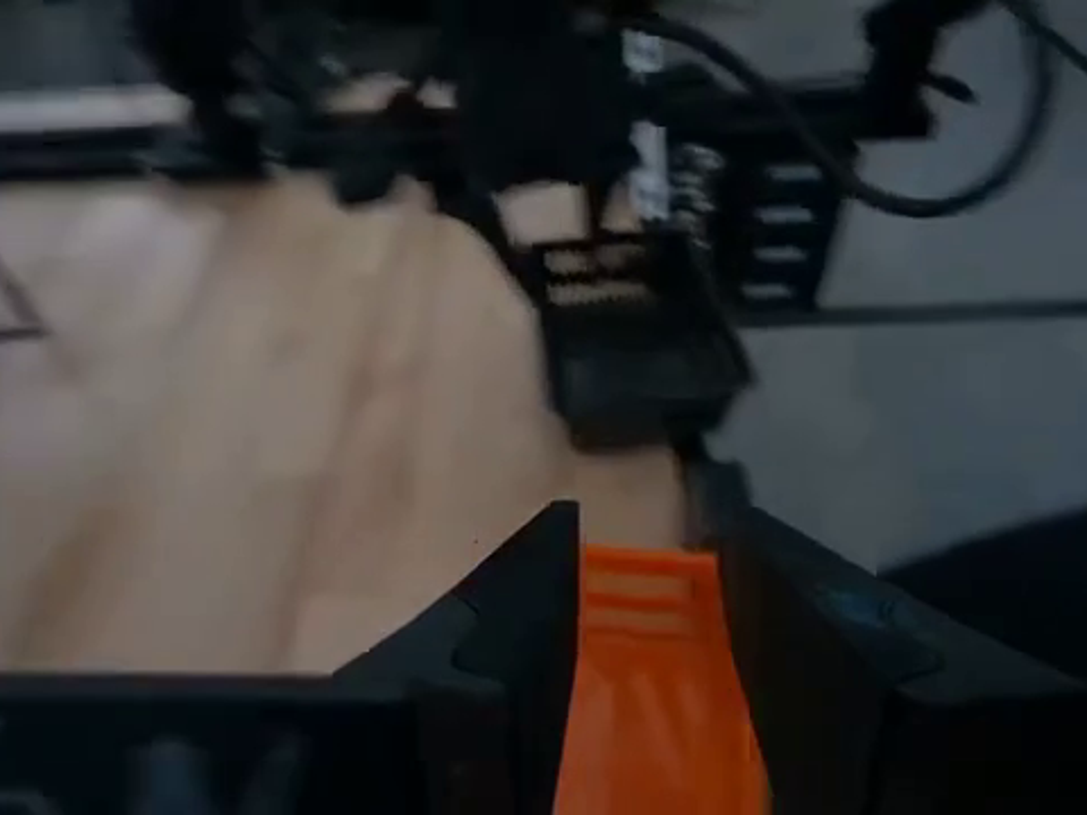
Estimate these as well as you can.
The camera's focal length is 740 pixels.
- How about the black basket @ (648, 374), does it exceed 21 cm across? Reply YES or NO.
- NO
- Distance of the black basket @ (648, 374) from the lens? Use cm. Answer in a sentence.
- The range from the camera to the black basket @ (648, 374) is 49.1 cm.
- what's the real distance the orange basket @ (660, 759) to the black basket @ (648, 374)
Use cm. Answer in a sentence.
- The direct distance between the orange basket @ (660, 759) and the black basket @ (648, 374) works out to 24.8 cm.
